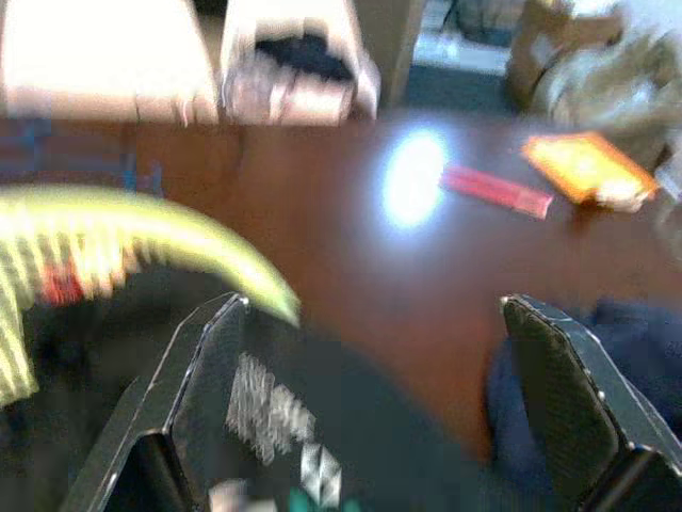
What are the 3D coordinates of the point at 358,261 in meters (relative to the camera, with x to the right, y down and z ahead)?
(0.021, 0.004, 0.443)

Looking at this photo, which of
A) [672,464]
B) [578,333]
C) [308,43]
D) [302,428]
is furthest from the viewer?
[308,43]

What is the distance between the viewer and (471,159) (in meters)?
0.61

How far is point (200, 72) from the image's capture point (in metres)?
0.72

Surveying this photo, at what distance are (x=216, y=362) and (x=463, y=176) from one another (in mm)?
541

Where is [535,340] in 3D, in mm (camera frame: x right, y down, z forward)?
(44, 18, 95)

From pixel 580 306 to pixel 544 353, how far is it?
395 millimetres

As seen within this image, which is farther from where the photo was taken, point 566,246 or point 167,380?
point 566,246

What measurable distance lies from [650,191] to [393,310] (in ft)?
1.46

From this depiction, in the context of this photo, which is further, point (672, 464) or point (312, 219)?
point (312, 219)

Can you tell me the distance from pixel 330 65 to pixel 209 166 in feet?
1.51

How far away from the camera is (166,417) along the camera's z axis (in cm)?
6.7

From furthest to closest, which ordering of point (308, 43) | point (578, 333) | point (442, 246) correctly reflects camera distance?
point (308, 43) → point (442, 246) → point (578, 333)

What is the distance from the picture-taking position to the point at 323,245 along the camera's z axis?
0.45 m

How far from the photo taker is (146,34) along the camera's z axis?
697mm

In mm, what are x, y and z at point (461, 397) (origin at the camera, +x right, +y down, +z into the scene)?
(95, 107, 330)

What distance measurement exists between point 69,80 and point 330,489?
759mm

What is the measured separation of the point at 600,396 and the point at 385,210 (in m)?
0.45

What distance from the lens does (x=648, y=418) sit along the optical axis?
69mm

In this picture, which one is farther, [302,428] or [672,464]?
[302,428]

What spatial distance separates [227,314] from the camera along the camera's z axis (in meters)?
0.10

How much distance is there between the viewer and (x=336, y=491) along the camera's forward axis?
21.9cm

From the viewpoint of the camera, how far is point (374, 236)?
477 millimetres
